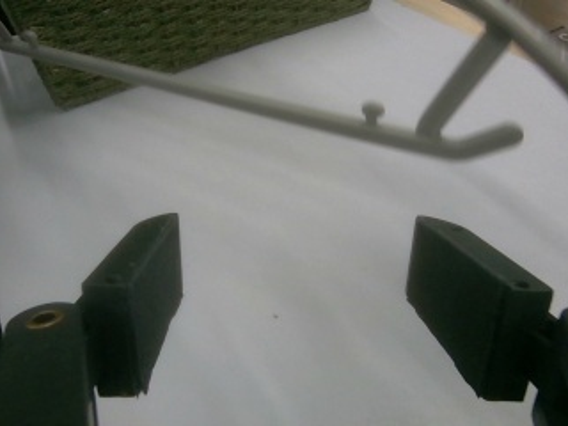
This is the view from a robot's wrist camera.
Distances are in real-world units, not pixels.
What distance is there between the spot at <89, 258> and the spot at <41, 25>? 188 mm
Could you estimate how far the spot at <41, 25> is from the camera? 282 mm
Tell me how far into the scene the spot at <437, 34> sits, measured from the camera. 438 mm
